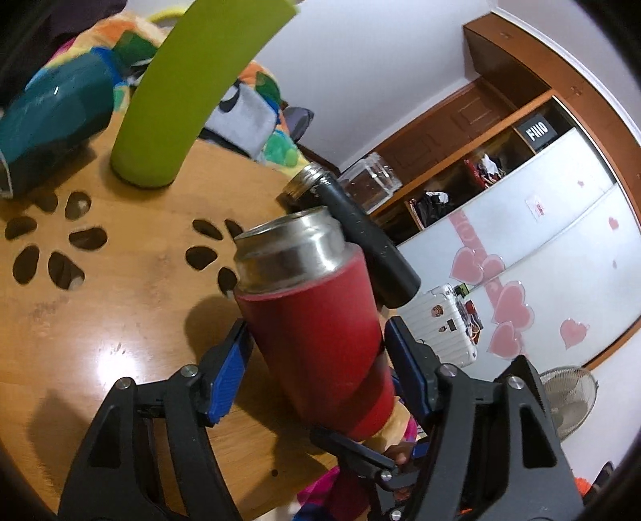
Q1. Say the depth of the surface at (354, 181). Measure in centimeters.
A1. Roughly 31.3 cm.

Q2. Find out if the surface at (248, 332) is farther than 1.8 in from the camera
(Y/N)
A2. Y.

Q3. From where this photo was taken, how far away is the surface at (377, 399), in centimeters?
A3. 10.8 cm.

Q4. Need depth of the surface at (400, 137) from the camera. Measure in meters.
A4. That's 2.192 m.

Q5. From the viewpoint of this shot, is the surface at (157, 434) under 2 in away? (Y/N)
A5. N.

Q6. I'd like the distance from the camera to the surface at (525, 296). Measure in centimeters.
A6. About 101.1 cm.

